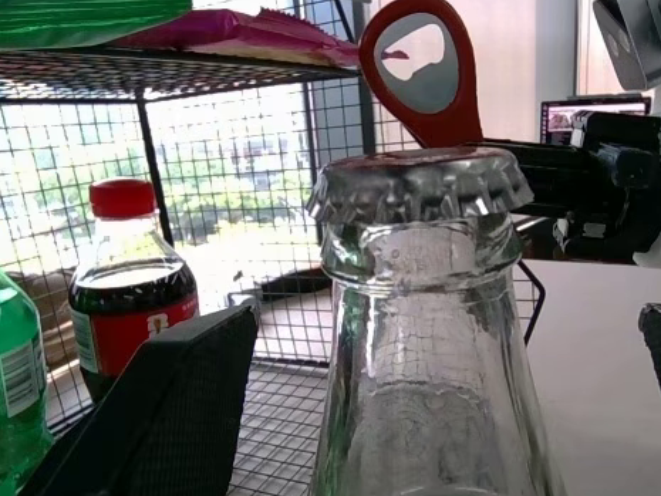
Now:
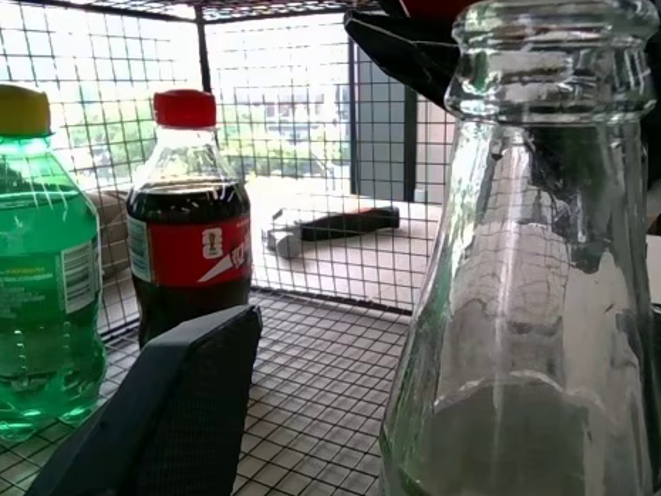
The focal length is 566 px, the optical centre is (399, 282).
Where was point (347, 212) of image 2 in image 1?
[311, 265]
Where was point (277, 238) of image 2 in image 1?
[237, 301]
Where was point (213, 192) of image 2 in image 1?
[155, 280]
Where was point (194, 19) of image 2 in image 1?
[133, 99]
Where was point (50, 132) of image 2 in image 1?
out of view
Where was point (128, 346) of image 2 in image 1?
hidden
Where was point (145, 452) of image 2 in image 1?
on the gripper
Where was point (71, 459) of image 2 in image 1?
on the gripper
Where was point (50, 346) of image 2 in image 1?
out of view
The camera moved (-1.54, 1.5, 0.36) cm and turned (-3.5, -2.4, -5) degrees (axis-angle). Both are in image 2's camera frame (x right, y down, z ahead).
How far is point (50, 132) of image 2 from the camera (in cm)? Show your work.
In image 1: out of view, so can't triangulate
Estimated depth ≈ 23.7 cm
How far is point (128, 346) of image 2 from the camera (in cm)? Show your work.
In image 1: hidden, so can't triangulate
Estimated depth ≈ 36.4 cm
